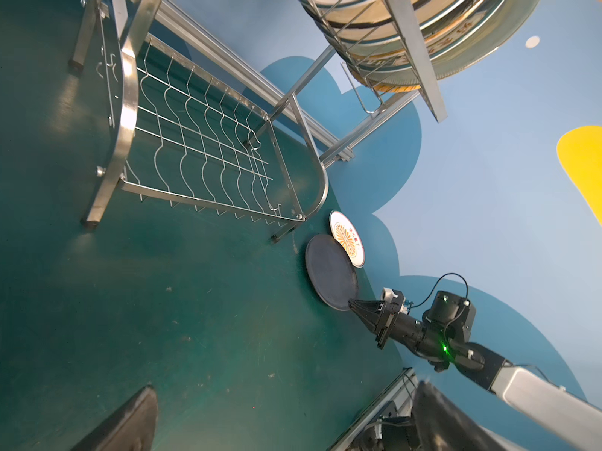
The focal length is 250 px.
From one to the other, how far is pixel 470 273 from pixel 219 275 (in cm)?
69.0

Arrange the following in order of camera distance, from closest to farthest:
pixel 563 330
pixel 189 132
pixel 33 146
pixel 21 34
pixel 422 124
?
pixel 33 146
pixel 21 34
pixel 189 132
pixel 563 330
pixel 422 124

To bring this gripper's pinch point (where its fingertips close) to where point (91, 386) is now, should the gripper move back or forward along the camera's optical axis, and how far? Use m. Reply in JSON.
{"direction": "forward", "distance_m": 0.111}

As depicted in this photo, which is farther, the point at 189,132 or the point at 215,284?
the point at 189,132

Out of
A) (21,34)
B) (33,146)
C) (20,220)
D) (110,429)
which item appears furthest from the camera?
(21,34)

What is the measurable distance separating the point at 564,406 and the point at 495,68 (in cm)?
72.4

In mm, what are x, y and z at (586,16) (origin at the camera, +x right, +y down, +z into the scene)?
(632, -435, 637)

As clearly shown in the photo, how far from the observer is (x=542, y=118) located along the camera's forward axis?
2.170 feet

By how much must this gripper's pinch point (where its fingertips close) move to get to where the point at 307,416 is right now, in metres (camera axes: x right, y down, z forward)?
(0.016, 0.215, 0.277)

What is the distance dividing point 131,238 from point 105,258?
3.6 centimetres

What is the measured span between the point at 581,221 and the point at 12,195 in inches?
38.79

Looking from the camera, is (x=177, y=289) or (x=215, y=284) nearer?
(x=177, y=289)

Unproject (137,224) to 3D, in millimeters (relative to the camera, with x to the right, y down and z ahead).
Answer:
(-199, 0, 297)

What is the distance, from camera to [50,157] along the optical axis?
0.26 metres

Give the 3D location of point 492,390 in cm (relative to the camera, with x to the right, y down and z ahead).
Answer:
(29.9, 24.1, 39.6)

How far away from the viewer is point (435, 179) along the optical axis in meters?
0.77

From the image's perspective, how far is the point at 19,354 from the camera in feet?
0.59

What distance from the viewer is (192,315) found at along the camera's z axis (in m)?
0.30

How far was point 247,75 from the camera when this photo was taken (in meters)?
0.55

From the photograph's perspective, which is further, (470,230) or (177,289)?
(470,230)

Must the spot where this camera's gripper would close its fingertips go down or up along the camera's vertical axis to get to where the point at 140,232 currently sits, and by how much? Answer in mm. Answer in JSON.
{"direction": "up", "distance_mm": 48}

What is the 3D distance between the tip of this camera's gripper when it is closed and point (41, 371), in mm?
231

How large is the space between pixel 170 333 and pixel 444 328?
1.527 feet

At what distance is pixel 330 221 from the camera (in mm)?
697

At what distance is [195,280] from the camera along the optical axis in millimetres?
323

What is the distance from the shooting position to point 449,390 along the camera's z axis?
0.70 meters

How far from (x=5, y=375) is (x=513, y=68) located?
103.4 cm
